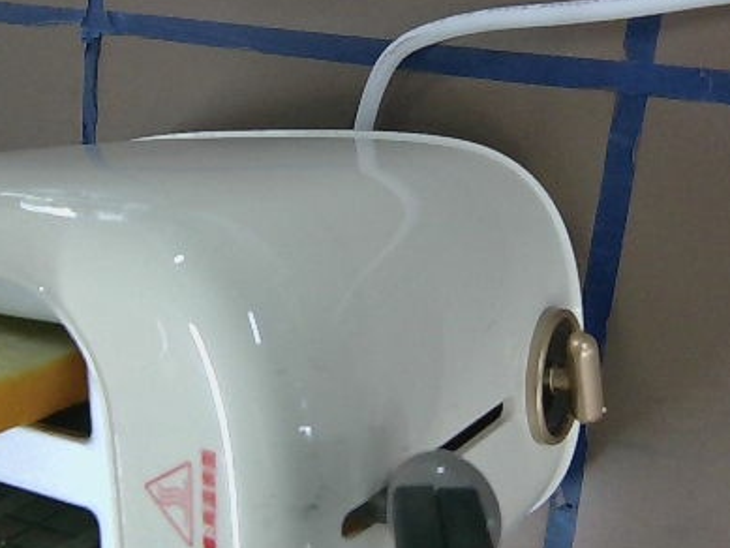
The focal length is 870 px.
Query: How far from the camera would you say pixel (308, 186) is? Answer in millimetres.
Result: Maybe 205 mm.
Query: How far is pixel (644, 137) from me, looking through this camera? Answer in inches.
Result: It's 10.7 in away.
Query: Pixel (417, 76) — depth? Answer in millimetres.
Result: It's about 307 mm away.
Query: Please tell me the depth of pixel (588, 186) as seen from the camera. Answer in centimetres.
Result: Pixel (588, 186) sits about 28.3 cm away.
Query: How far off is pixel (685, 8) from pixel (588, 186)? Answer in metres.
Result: Roughly 0.062 m in a straight line.
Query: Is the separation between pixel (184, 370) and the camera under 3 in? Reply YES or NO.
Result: NO.
